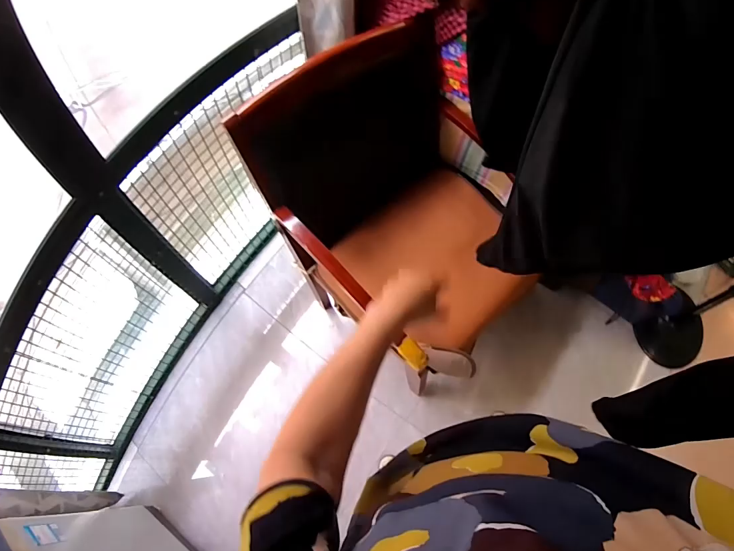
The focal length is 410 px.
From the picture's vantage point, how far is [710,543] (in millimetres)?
155

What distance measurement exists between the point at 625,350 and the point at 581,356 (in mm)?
192

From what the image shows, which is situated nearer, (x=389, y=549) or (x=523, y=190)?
(x=389, y=549)

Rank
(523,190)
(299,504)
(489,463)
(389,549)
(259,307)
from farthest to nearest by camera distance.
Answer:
(259,307), (523,190), (489,463), (299,504), (389,549)

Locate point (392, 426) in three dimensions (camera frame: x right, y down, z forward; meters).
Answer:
(0.071, 0.519, 1.360)

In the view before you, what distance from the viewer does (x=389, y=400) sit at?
1343mm

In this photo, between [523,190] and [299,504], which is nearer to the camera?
[299,504]

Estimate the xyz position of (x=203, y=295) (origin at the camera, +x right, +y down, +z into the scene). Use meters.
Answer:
(-0.619, 0.054, 1.443)

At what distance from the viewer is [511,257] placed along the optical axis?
584 millimetres

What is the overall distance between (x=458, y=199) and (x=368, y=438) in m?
0.87

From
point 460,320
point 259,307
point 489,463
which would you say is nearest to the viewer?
point 489,463

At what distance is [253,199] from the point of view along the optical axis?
1417mm

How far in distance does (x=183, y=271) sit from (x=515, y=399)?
1.24 meters

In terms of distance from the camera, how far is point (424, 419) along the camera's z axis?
1.33m

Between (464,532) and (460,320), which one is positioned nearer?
(464,532)

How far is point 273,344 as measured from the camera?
5.320ft

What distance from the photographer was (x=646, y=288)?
45.18 inches

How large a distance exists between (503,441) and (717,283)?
5.411 feet

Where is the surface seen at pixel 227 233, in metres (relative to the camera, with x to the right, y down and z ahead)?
(-0.504, -0.155, 1.399)

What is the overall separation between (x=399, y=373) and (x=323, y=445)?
99.7 cm

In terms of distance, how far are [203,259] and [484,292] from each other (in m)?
0.96

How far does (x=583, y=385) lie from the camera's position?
4.299 ft

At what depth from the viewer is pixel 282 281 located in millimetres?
1602
